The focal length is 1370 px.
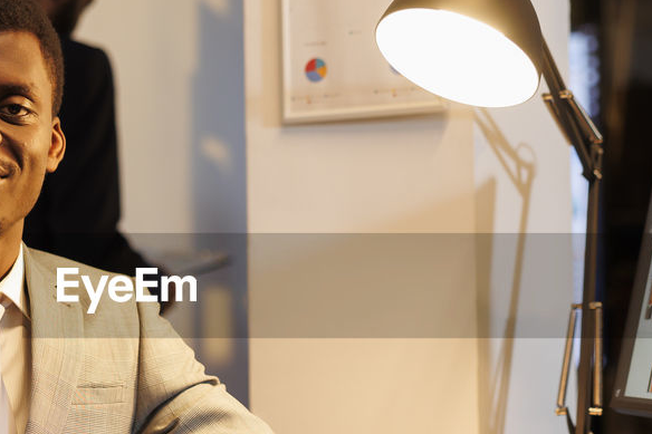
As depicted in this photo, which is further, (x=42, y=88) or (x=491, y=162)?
(x=491, y=162)

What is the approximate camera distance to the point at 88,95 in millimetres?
2581

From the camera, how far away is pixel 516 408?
2.11 m

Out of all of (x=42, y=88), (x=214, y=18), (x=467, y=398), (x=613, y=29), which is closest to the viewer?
(x=42, y=88)

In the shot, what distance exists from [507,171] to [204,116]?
2868mm

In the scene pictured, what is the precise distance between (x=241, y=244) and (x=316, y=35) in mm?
2831

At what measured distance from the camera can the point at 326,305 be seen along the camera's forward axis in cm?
214

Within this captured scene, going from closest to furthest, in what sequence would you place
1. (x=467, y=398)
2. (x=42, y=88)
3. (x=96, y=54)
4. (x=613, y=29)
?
(x=42, y=88), (x=467, y=398), (x=96, y=54), (x=613, y=29)

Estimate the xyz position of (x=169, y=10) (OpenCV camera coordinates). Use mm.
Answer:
(-544, -714, 4747)

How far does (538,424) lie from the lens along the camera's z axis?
7.04 feet

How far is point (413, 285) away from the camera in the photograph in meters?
2.09

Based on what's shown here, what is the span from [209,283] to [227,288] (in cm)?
11

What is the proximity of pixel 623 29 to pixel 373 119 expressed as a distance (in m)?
5.33

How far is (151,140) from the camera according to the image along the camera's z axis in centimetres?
461

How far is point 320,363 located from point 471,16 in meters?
0.78

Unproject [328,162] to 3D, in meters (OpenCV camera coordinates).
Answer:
(0.00, -0.09, 2.15)

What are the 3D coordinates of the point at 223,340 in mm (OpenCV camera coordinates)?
(-358, 434, 4760)

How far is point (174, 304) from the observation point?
3.64m

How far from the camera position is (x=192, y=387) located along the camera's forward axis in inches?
59.7

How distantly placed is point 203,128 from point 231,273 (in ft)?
1.74

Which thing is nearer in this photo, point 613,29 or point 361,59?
point 361,59

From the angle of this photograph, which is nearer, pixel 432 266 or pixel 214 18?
pixel 432 266

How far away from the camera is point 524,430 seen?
2118 mm
